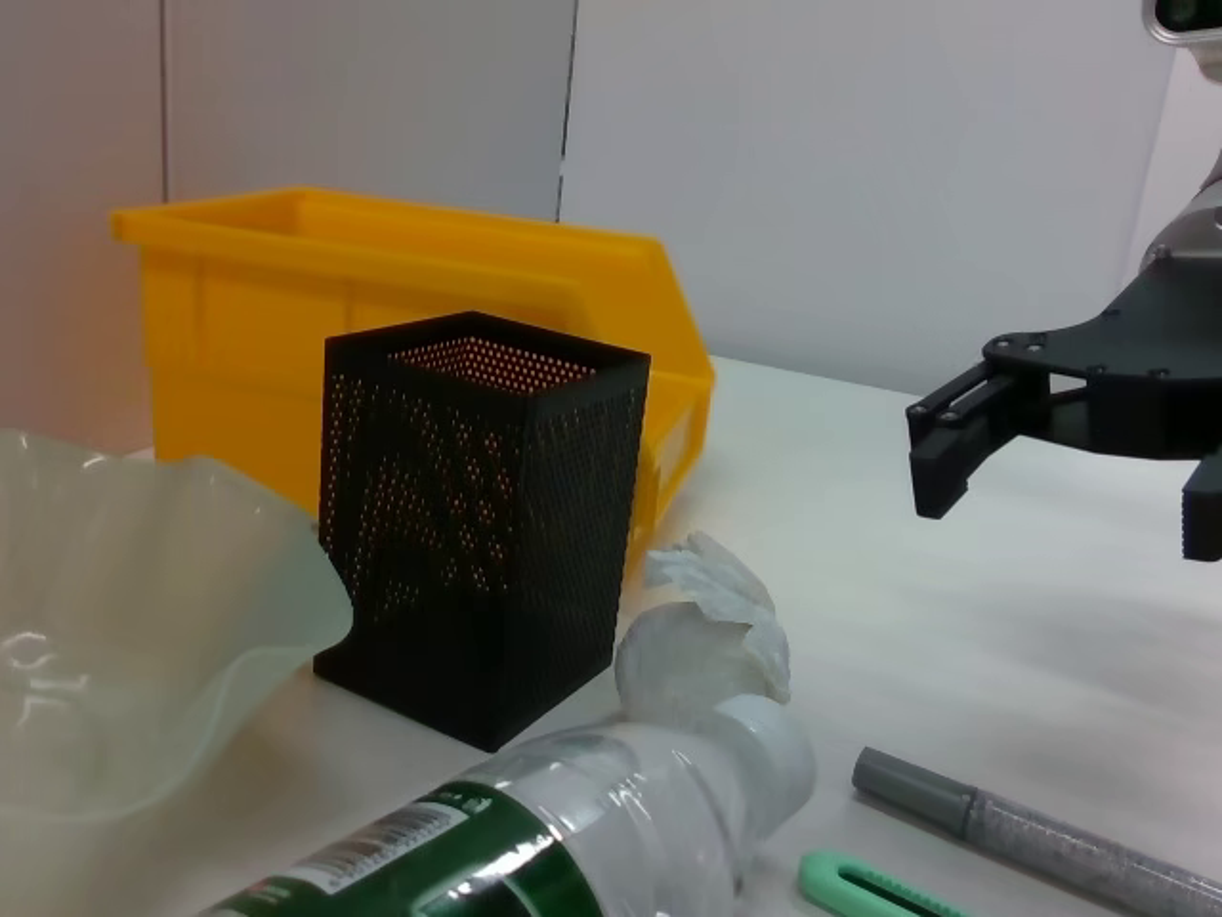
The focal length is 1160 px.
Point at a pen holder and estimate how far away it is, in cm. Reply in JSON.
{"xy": [482, 434], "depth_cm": 30.4}
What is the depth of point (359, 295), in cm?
42.6
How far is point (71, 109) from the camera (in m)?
0.471
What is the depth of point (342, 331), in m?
0.433
